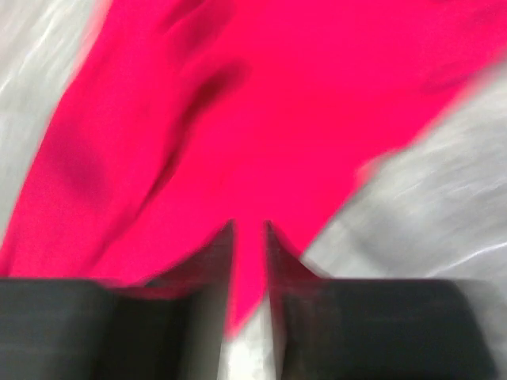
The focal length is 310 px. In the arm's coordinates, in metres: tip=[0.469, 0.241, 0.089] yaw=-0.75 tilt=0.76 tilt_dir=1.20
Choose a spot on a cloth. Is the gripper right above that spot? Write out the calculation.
Cloth: pixel (207, 112)
Going straight down, the gripper lands at: (284, 200)
Error right in the image ~ -0.055 m
Error up in the image ~ 0.058 m
Image right, in the arm's axes = (cos(yaw), sin(yaw)) = (cos(-0.75), sin(-0.75)) = (0.732, -0.682)
Image up, in the arm's axes = (-sin(yaw), cos(yaw)) = (0.682, 0.732)
Move = error right * image right + error up * image up = -0.055 * (0.732, -0.682) + 0.058 * (0.682, 0.732) = (-0.001, 0.080) m
Goal = tip + move = (0.469, 0.241) + (-0.001, 0.080) = (0.468, 0.321) m
Distance to move = sqrt((-0.001)**2 + 0.080**2) = 0.080 m
Lined up (within 0.02 m)? 0.080 >= 0.02, so no
